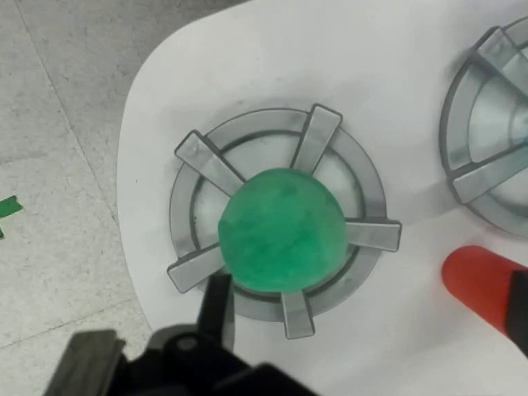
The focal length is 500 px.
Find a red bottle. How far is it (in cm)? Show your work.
Position in the image: (476, 285)
Edges: (469, 308), (495, 254)
Apparent size = √((495 - 469)² + (308 - 254)²) = 60 px
Physical size ≈ 3.3 cm
Distance from the camera = focal length × physical size / apparent size = 500 × 3.3 / 60 = 27.5 cm
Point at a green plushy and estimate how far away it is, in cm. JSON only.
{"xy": [283, 229], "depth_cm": 26.9}
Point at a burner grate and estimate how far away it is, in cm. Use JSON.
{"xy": [374, 233], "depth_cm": 28.6}
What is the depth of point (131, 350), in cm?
83.8
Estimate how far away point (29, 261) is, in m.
0.809
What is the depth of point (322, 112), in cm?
27.6
